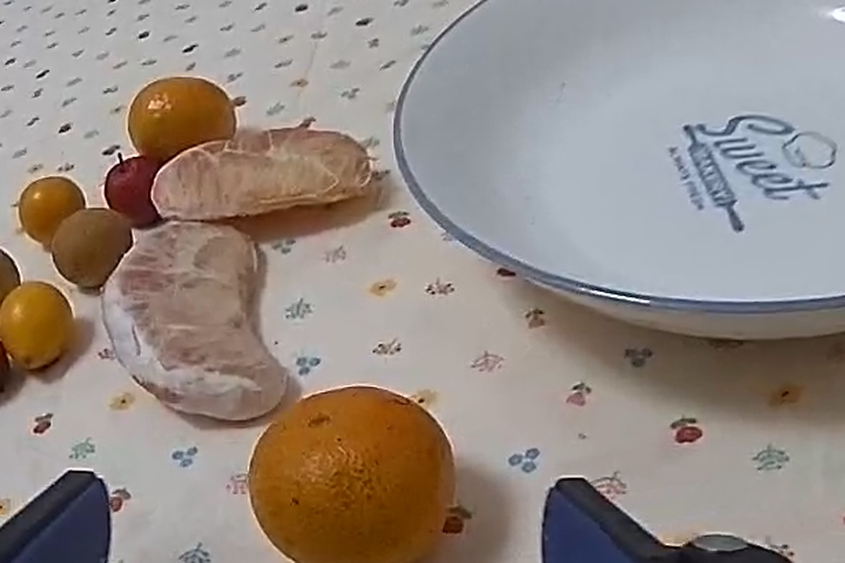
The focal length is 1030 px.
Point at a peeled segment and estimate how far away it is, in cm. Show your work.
Pixel: (180, 298)
Edge pixels: (111, 343), (254, 310)
Span in pixels = sqrt((254 - 111)^2 + (343 - 310)^2) = 147 px
Physical span ≈ 4.2 cm
Depth = focal length * physical span / span in pixels = 1030 * 4.2 / 147 = 29.4 cm
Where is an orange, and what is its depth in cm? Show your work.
Pixel: (348, 483)
Edge pixels: (248, 483), (453, 483)
Span in pixels = 453 - 248 = 205 px
Physical span ≈ 4.2 cm
Depth = focal length * physical span / span in pixels = 1030 * 4.2 / 205 = 21.1 cm
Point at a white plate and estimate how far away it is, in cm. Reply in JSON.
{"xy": [723, 130], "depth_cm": 29.5}
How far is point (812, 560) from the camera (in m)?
0.182
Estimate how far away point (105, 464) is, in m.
0.267
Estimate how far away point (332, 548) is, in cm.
19.9
